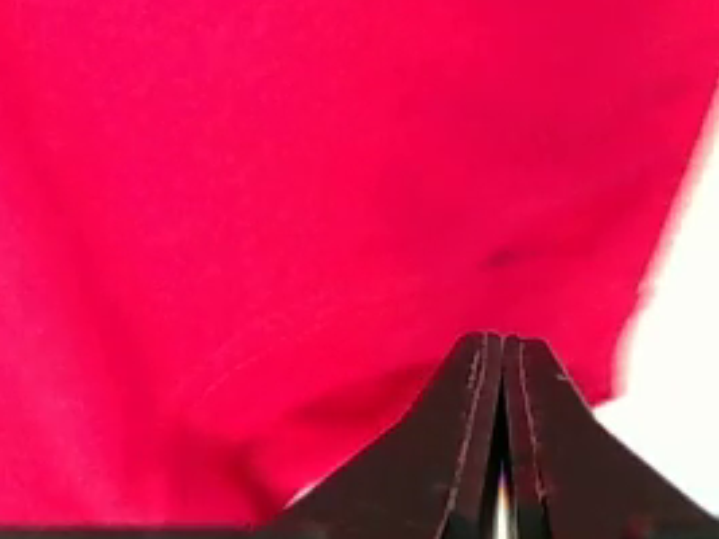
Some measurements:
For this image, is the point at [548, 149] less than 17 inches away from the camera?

Yes.

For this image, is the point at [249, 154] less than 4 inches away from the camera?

No.

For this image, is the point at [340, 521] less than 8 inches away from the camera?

Yes.

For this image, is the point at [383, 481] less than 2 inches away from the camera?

No.

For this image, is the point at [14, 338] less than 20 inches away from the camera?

Yes.

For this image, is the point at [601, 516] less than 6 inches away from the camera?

Yes.

